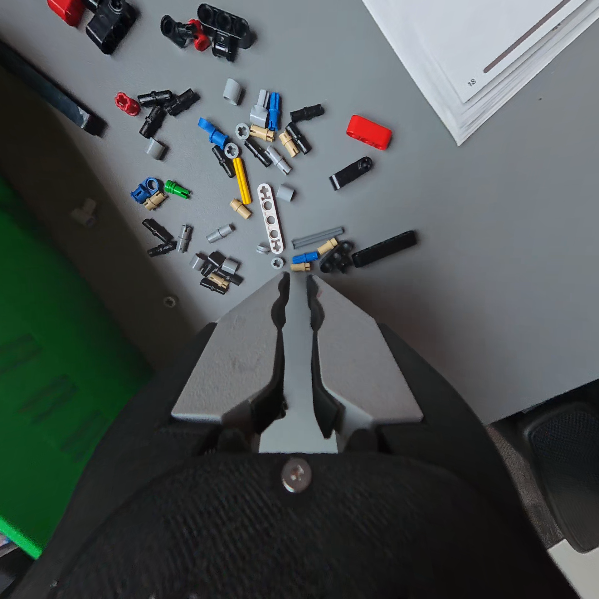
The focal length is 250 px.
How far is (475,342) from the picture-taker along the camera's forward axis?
0.600 feet

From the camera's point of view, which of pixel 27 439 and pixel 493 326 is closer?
pixel 27 439

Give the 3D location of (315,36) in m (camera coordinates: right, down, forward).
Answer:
(0.008, -0.127, 0.121)

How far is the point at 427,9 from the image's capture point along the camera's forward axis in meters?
0.118

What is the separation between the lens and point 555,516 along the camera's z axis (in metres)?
0.268

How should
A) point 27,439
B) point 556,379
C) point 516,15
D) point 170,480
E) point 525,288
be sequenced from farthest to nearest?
point 556,379 → point 525,288 → point 516,15 → point 27,439 → point 170,480

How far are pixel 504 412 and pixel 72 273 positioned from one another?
1.069ft

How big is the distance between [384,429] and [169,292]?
149 millimetres

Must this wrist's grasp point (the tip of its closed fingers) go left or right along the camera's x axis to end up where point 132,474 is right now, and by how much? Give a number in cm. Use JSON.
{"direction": "left", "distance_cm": 3.5}

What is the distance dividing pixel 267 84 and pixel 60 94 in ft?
0.323

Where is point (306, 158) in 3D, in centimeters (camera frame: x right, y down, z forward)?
(0.4, -7.8, 13.9)

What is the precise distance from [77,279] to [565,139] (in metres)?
0.292

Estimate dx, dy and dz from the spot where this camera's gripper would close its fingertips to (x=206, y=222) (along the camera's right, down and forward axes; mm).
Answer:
(-55, -30, -4)

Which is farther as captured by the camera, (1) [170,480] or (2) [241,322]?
(2) [241,322]

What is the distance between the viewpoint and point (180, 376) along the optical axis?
0.074 metres

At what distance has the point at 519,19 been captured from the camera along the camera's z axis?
117 mm

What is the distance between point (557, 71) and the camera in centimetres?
13.0

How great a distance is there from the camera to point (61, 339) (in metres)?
0.124

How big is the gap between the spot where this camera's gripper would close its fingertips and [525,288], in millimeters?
154

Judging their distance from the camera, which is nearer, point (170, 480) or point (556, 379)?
point (170, 480)

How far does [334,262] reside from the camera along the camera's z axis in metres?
0.152

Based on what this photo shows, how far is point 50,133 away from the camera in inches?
5.13

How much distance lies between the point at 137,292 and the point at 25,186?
77 millimetres

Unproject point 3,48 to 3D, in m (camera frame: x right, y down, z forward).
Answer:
(-0.135, -0.114, 0.114)

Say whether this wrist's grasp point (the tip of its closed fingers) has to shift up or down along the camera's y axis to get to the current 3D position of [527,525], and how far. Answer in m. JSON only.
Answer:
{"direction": "down", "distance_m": 0.057}

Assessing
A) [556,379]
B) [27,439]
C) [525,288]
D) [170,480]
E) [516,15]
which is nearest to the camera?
[170,480]
